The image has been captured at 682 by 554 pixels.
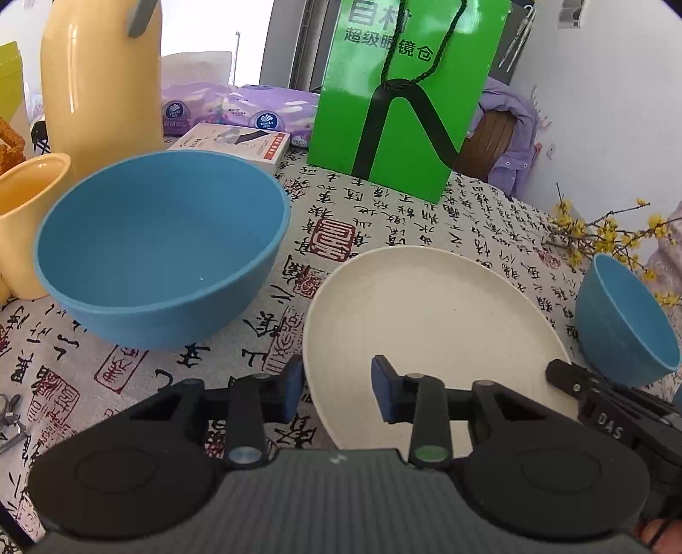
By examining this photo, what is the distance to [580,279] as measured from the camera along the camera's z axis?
13.23 inches

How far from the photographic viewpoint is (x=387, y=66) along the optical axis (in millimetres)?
275

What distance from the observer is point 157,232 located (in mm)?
203

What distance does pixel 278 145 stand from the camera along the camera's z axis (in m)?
0.343

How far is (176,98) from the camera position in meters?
0.334

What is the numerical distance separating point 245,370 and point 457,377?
0.133 meters

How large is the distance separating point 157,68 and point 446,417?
1.195ft

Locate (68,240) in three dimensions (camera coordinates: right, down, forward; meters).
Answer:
(-0.159, -0.025, 0.135)

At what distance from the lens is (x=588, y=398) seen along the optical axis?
13.5 cm

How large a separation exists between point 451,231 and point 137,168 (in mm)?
300

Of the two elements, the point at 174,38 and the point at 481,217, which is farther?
the point at 174,38

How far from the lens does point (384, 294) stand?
0.714 ft

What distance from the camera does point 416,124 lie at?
312 millimetres

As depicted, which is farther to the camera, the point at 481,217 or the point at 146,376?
the point at 481,217

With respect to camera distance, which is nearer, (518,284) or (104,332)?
(104,332)

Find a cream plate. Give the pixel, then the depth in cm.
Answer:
[426,320], 21.8 cm

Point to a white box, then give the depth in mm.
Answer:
(239, 145), 325 mm

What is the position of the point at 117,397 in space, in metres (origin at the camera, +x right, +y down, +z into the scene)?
(-0.121, 0.062, 0.135)

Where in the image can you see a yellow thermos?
[98, 77]

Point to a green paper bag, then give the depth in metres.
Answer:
(397, 98), 0.298 metres

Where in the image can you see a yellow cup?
(26, 222)

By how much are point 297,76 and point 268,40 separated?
1.132 meters
